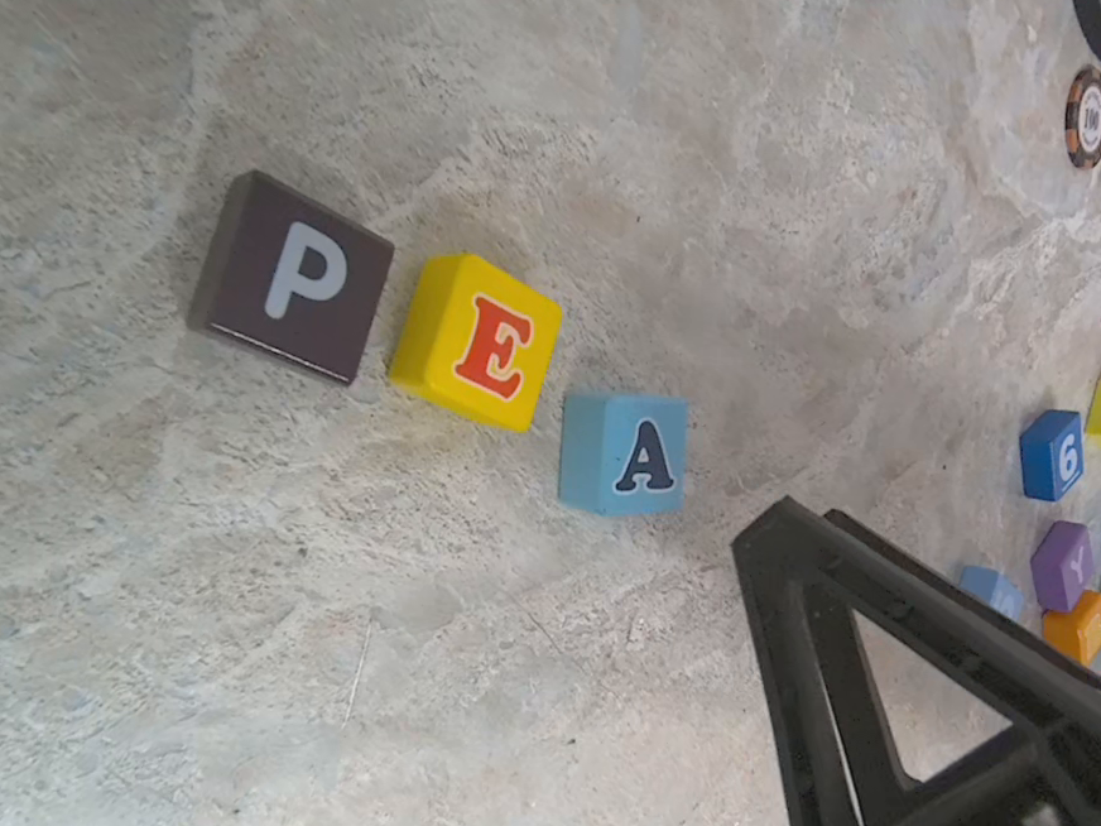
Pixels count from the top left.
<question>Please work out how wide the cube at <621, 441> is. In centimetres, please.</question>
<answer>3.3 centimetres.</answer>
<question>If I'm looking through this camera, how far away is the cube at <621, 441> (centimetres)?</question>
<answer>21.2 centimetres.</answer>
